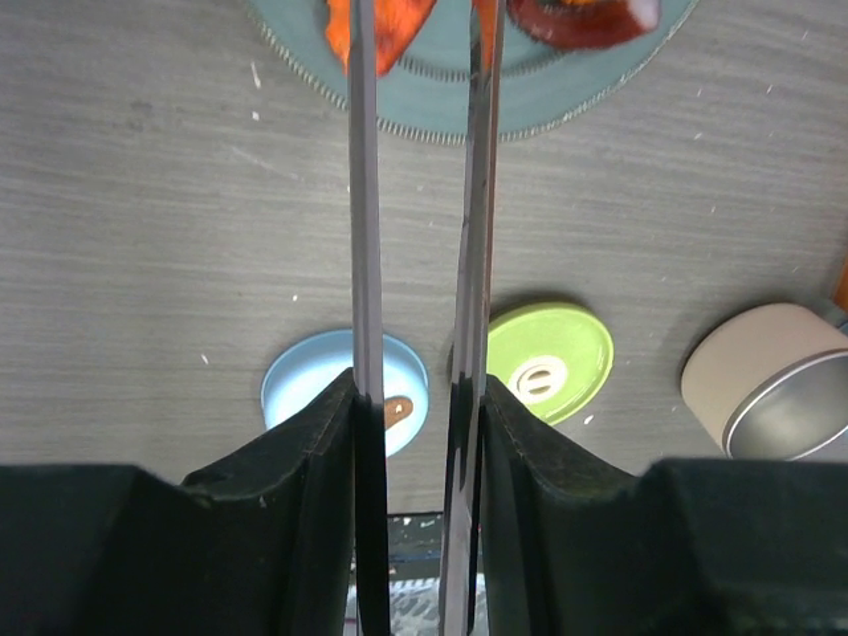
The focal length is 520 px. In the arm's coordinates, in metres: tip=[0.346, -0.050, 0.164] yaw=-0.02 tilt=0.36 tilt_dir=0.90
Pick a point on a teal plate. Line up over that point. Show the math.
Teal plate: pixel (549, 86)
Where the gripper would land: (416, 379)
Error right in the picture ~ 0.089 m
Error up in the picture ~ 0.054 m
Picture right, in the arm's axes = (cos(yaw), sin(yaw)) = (cos(-0.02), sin(-0.02)) = (1.000, -0.020)
Picture up, in the arm's axes = (-sin(yaw), cos(yaw)) = (0.020, 1.000)
Move = error right * picture right + error up * picture up = 0.089 * (1.000, -0.020) + 0.054 * (0.020, 1.000) = (0.090, 0.052) m
New position = tip + move = (0.346, -0.050) + (0.090, 0.052) = (0.436, 0.002) m
Length of the move = sqrt(0.090**2 + 0.052**2) = 0.104 m
Lined up before the move (within 0.02 m)? 0.104 >= 0.02, so no
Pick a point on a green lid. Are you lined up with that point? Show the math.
Green lid: pixel (549, 347)
Where the gripper would land: (416, 379)
Error right in the picture ~ 0.121 m
Error up in the picture ~ -0.113 m (measured in the arm's xy plane; from this camera angle, the point appears above the landing spot)
Picture right, in the arm's axes = (cos(yaw), sin(yaw)) = (cos(-0.02), sin(-0.02)) = (1.000, -0.020)
Picture up, in the arm's axes = (-sin(yaw), cos(yaw)) = (0.020, 1.000)
Move = error right * picture right + error up * picture up = 0.121 * (1.000, -0.020) + (-0.113) * (0.020, 1.000) = (0.119, -0.115) m
New position = tip + move = (0.346, -0.050) + (0.119, -0.115) = (0.465, -0.165) m
Length of the move = sqrt(0.119**2 + (-0.115)**2) = 0.165 m
Lined up (within 0.02 m)? 0.165 >= 0.02, so no
